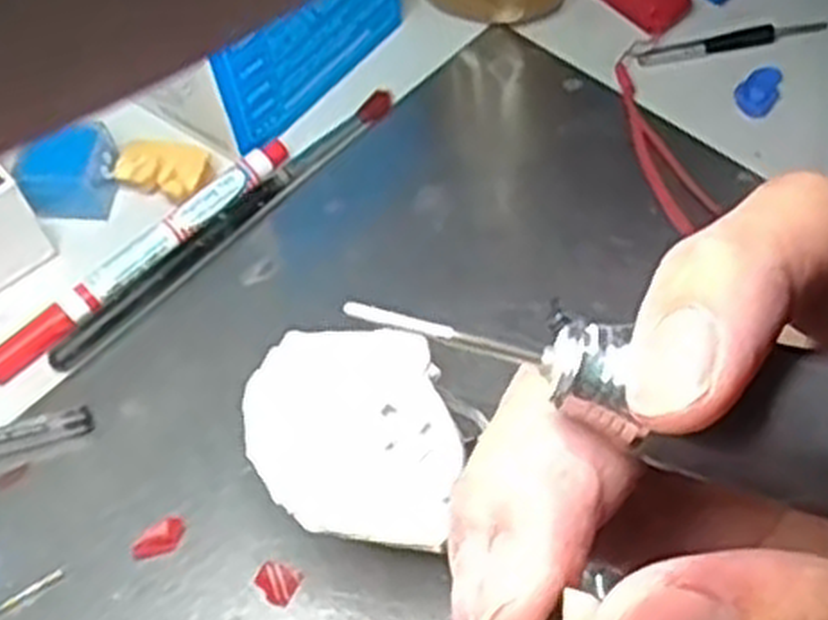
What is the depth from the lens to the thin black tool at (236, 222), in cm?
40.3
